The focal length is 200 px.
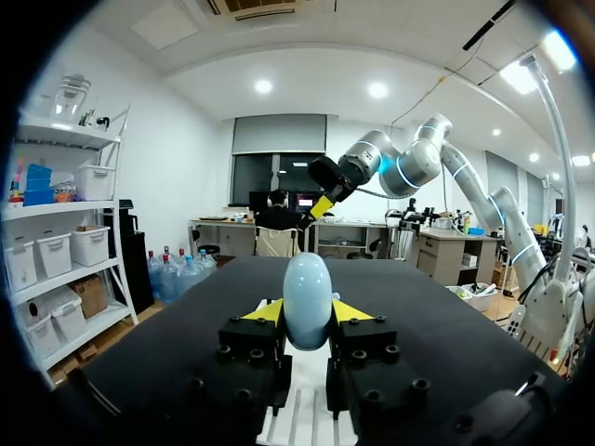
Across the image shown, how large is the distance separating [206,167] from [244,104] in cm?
111.9

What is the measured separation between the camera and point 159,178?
170.6cm

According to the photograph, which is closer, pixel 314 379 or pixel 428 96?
pixel 314 379

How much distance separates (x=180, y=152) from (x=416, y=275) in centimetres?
269.4

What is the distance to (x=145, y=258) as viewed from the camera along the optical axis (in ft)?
4.215

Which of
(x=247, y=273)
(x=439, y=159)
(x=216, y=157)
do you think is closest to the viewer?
(x=439, y=159)

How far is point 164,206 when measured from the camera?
183.1 cm

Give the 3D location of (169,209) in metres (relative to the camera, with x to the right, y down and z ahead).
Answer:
(-1.643, -0.207, 1.927)

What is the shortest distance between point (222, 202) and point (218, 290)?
2.794 meters

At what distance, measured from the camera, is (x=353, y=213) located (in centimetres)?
267.7

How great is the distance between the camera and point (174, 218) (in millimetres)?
2017

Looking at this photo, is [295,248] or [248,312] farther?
[295,248]

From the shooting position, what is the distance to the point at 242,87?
6.258ft

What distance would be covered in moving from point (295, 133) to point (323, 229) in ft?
5.072

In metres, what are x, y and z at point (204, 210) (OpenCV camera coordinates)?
(-1.548, -0.247, 2.663)

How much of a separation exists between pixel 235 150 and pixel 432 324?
130.47 inches

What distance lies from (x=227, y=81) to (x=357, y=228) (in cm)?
257.7

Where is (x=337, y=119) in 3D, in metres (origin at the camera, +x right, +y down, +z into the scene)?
(0.493, -1.699, 2.741)

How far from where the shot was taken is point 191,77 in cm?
147.7

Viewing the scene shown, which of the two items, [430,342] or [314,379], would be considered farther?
[430,342]

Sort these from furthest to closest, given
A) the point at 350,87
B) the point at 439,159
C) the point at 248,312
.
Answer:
the point at 350,87 > the point at 439,159 > the point at 248,312

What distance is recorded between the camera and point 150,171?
5.066 feet

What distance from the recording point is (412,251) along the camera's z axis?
202.4 cm
